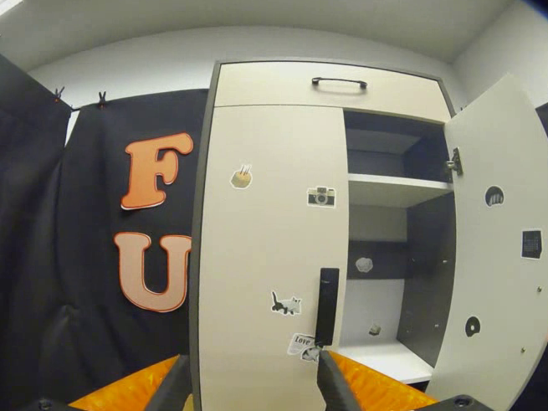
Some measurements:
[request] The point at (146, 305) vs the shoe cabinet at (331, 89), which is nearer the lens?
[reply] the shoe cabinet at (331, 89)
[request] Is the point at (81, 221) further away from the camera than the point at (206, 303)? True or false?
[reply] true
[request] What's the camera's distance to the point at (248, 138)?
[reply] 48.8 cm
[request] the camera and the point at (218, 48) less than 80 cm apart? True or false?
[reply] false
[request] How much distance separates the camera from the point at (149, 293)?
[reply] 85.4 cm
